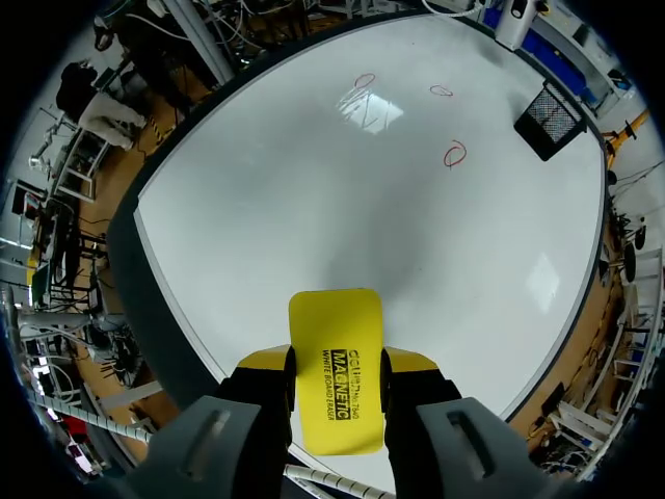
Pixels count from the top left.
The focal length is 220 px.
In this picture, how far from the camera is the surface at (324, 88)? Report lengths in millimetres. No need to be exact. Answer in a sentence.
I'd estimate 230mm.
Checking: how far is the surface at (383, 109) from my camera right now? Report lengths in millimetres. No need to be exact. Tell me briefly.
216mm, roughly.
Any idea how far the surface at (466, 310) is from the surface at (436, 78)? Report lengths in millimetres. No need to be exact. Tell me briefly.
Around 315mm, point to point.
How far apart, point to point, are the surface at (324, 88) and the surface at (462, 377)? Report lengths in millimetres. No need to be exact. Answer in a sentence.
It comes to 375mm.
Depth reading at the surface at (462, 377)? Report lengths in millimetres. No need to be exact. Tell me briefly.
Looks like 166mm.
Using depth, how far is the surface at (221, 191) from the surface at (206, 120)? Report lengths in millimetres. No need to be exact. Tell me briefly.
approx 156mm
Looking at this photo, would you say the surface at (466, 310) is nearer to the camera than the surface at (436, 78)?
yes
